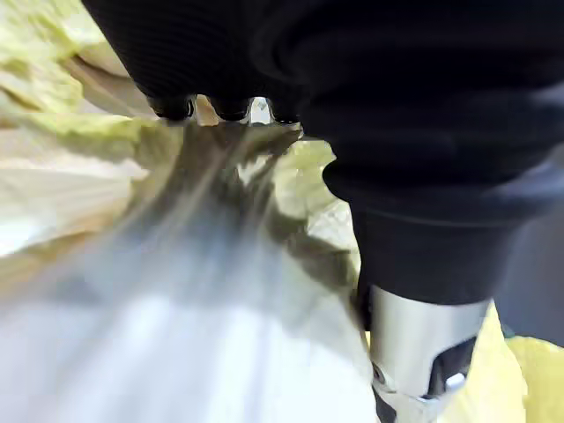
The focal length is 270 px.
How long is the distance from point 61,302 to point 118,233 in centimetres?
2.6

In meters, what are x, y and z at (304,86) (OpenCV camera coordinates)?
(0.004, -0.030, 0.061)

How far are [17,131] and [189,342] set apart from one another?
122 mm

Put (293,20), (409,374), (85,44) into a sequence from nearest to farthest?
(293,20)
(409,374)
(85,44)

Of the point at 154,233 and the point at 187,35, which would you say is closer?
the point at 187,35

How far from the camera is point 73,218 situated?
0.328 feet

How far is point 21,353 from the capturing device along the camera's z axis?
0.07m

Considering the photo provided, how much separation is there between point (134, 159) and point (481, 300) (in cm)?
13.0

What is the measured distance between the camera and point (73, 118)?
0.12m

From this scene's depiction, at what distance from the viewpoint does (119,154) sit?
114 mm

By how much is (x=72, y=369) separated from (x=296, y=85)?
98mm

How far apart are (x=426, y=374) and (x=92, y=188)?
132 millimetres

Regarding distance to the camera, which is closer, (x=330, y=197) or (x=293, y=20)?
(x=293, y=20)

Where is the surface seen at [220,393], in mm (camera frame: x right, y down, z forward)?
(-19, 49, 76)

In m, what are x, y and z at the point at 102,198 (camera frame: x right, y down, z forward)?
(-0.073, -0.009, 0.105)

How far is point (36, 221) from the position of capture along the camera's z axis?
0.10m

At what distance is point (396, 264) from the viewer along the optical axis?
0.06 meters

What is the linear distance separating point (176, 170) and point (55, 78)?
0.361ft

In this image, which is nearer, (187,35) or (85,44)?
(187,35)

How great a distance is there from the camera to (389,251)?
0.06m

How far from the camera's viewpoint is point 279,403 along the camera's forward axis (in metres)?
0.08

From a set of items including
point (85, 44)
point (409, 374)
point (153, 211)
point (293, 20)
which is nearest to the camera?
point (293, 20)

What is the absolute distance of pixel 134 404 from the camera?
0.237ft
